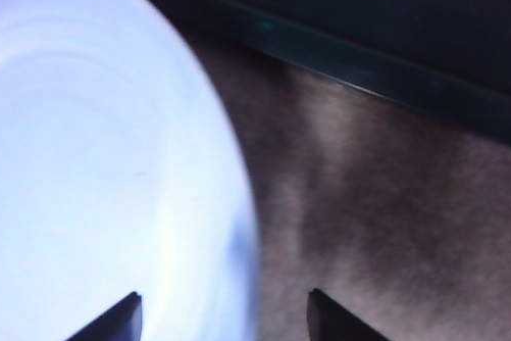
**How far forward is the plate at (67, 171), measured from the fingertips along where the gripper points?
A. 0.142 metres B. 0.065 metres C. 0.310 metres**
B

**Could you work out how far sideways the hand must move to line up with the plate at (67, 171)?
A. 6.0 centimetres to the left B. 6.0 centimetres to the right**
A

